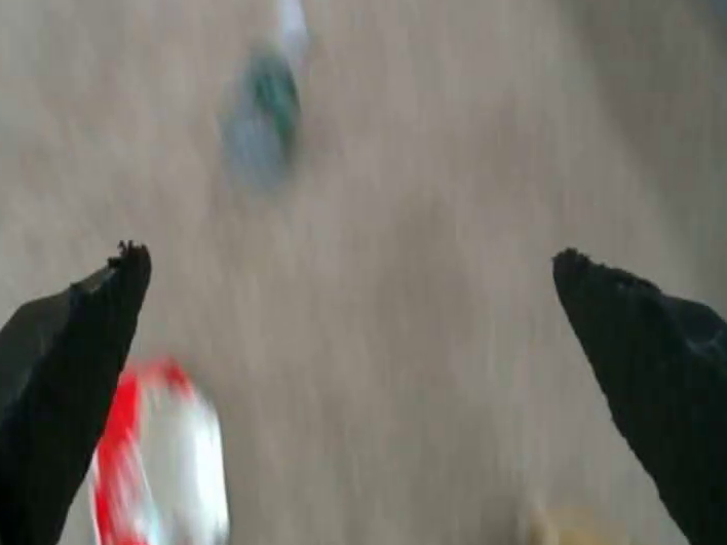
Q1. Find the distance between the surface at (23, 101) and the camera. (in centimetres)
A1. 54.0 cm

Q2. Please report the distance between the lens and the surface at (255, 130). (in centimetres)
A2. 43.9 cm

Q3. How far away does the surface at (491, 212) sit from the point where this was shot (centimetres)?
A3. 44.4 cm

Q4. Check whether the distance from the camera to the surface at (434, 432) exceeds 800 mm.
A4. No

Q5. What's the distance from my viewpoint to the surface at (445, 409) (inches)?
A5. 14.7 in

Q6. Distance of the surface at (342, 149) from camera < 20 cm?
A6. No

